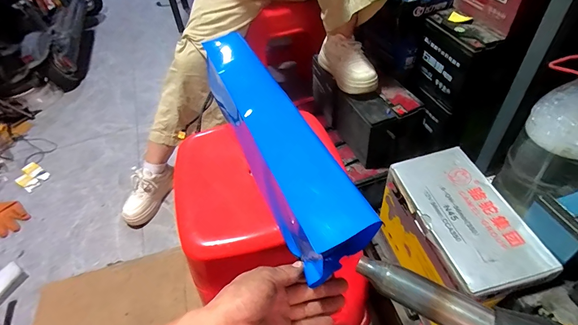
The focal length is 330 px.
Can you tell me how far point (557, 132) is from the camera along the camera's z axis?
0.446 meters

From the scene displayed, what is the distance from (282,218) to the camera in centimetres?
43.5

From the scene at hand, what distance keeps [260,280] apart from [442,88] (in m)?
0.695

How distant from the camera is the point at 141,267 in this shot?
976mm

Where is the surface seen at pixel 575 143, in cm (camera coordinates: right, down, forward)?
(38.2, -2.5, 43.7)

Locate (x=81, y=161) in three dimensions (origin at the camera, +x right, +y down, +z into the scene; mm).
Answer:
(-813, -4, 1287)

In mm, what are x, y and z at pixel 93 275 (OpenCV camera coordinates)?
(-577, 335, 968)

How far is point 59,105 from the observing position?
1526mm

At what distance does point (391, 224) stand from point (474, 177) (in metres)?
0.187

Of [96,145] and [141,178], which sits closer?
[141,178]

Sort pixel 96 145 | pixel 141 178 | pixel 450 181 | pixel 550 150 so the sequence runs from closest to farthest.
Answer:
pixel 550 150 < pixel 450 181 < pixel 141 178 < pixel 96 145

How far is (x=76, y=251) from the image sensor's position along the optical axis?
3.455ft

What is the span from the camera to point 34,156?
1330mm

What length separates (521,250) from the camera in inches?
18.46

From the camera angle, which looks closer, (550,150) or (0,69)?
(550,150)

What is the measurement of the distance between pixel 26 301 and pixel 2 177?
1.855 feet

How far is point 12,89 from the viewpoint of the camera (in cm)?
152.7

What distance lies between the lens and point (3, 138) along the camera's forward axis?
1403 mm

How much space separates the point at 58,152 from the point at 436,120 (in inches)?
56.13

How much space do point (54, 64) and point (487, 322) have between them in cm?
189.6

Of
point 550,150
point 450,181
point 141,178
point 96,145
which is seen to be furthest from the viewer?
point 96,145

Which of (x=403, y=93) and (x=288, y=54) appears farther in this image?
(x=288, y=54)

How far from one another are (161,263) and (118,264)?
129 mm
